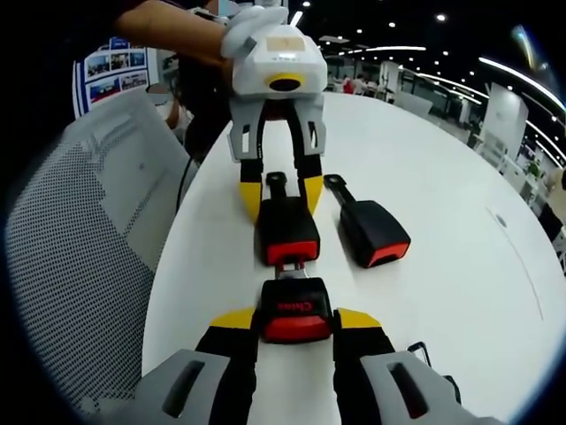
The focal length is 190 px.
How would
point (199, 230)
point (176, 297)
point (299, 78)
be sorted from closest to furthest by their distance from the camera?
point (299, 78) → point (176, 297) → point (199, 230)

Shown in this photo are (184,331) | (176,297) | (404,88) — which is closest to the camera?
(184,331)

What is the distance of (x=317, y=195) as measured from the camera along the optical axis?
199 mm

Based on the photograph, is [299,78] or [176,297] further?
[176,297]

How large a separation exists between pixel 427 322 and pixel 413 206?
175mm

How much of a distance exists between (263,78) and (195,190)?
21.7 centimetres

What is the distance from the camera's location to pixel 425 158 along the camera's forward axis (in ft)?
1.275

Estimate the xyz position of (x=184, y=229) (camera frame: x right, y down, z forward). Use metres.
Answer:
(-0.129, 0.011, 0.205)

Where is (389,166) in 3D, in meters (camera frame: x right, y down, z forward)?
(0.200, -0.109, 0.327)

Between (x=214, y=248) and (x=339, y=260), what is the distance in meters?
0.129

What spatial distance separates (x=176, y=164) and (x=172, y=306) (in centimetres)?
23.6

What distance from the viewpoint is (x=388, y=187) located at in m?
0.271

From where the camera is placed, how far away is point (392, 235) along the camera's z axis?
0.158m

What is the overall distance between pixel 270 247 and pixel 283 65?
0.135m

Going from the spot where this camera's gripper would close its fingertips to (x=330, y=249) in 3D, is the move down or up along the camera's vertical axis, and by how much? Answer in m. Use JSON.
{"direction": "up", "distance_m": 0.033}

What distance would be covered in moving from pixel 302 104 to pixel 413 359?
204 millimetres

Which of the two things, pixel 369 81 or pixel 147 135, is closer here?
pixel 147 135

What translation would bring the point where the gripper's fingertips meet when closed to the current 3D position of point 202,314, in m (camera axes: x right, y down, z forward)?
(-0.078, 0.019, 0.010)

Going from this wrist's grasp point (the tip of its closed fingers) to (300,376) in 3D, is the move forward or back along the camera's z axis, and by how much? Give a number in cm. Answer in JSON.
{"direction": "back", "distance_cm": 2.3}

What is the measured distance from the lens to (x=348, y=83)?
4354 mm

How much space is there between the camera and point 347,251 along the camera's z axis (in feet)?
0.608

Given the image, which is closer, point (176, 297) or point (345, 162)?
point (176, 297)

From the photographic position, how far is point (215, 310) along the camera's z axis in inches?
5.49

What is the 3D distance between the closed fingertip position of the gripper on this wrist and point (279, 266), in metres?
0.044

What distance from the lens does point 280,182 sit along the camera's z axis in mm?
263

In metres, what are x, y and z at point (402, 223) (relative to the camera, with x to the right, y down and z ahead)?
(0.148, 0.004, 0.214)

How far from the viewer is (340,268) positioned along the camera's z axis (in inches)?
6.74
